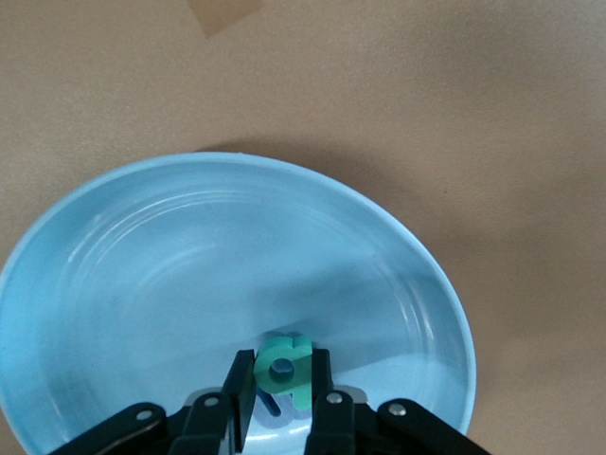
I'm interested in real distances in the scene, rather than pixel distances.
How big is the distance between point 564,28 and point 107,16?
0.162 m

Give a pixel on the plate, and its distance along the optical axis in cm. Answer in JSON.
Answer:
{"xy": [189, 265], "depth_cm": 15.5}

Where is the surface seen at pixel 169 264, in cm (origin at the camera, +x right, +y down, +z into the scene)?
(-5.8, 1.4, 15.5)

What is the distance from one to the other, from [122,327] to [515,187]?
17.8cm

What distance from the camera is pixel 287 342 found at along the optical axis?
0.153 meters

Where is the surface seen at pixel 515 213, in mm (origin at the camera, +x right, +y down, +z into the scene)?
(85, -7, 147)

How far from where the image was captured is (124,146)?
14.6cm

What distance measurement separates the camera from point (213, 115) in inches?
5.53

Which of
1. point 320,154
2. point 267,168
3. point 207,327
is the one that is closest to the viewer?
point 267,168

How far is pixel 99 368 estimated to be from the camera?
17.0 cm

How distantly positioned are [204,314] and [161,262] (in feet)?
0.098

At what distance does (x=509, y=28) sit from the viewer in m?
0.127

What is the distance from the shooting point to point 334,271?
15.2 centimetres

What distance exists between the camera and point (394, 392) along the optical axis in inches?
6.55

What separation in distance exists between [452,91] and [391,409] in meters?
0.111

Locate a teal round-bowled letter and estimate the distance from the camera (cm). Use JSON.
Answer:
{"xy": [284, 358], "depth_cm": 15.7}

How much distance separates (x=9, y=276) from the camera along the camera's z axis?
5.35 inches

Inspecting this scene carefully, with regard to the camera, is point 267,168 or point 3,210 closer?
point 267,168

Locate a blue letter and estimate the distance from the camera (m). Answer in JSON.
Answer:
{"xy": [269, 409], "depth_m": 0.168}

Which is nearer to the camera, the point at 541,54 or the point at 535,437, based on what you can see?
the point at 541,54
